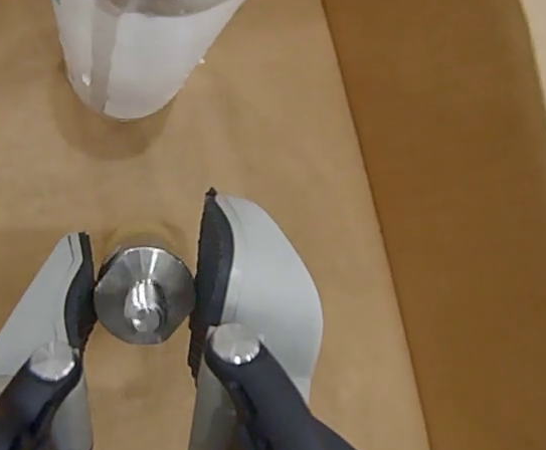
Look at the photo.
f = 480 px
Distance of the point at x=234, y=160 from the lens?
16.9cm.
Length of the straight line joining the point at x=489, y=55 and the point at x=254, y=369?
10.0cm.
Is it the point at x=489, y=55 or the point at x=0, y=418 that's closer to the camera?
The point at x=0, y=418.
